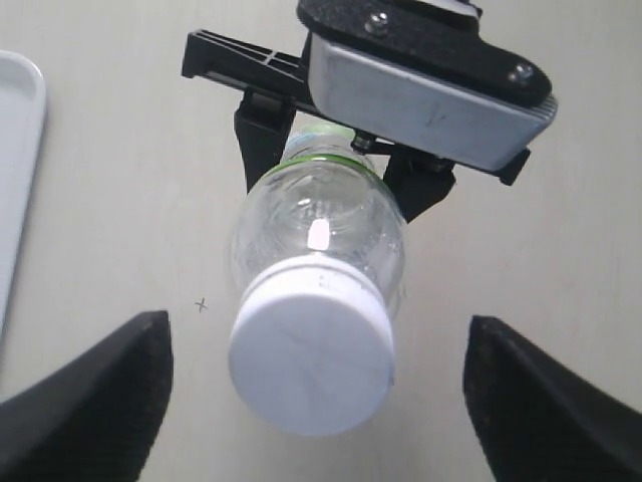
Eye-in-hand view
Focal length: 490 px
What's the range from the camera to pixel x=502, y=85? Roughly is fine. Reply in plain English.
The depth is 16 centimetres.
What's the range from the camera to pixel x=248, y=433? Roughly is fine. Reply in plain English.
The depth is 34 centimetres.
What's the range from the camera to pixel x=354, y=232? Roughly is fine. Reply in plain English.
The depth is 17 centimetres.
